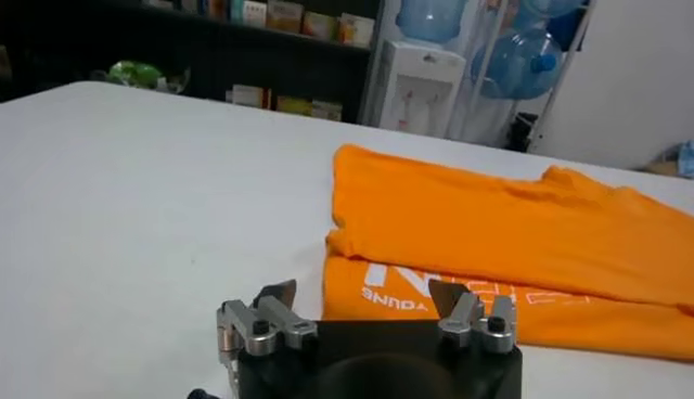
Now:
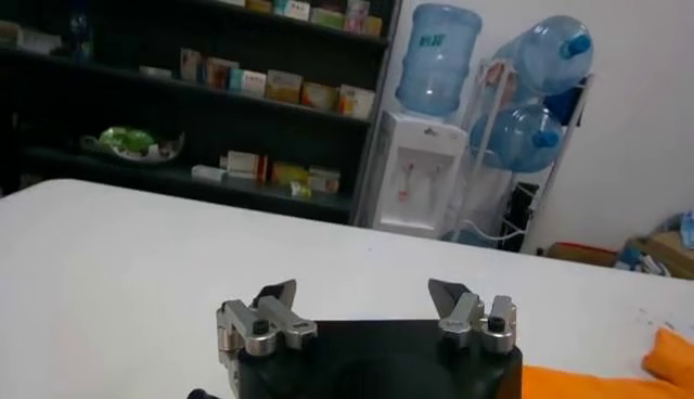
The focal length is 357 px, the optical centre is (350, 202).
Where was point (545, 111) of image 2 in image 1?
[548, 36]
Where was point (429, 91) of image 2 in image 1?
[430, 16]
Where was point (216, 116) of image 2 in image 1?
[219, 49]
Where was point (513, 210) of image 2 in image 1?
[512, 142]
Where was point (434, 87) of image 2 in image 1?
[434, 11]
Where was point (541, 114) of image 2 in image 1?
[543, 39]
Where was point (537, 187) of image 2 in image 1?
[536, 116]
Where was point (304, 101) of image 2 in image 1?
[305, 30]
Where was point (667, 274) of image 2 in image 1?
hidden
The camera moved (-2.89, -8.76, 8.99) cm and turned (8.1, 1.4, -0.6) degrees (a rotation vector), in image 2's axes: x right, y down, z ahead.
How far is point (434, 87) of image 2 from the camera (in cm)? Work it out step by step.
Same point in image 1: (434, 11)
Lens distortion: small
Without the rotation = (434, 11) rotated by (-8.1, -1.4, 0.6) degrees = (422, 73)
Disparity in y = 73 − 87 = -14 px
Pixels from centre = 73 − 202 = -129 px
Depth = (focal length × move down − pixels from centre × move ahead) / disparity = (357 × (-8.76) − (-129) × 8.99) / (-14) = (-3127.32 − (-1159.71)) / (-14) = -1967.61 / (-14) = 140.5 cm
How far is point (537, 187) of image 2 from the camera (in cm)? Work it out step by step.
Same point in image 1: (536, 116)
Lens distortion: small
Without the rotation = (536, 116) rotated by (-8.1, -1.4, 0.6) degrees = (522, 171)
Disparity in y = 171 − 187 = -16 px
Pixels from centre = 171 − 202 = -31 px
Depth = (focal length × move down − pixels from centre × move ahead) / disparity = (357 × (-8.76) − (-31) × 8.99) / (-16) = (-3127.32 − (-278.69)) / (-16) = -2848.63 / (-16) = 178.0 cm
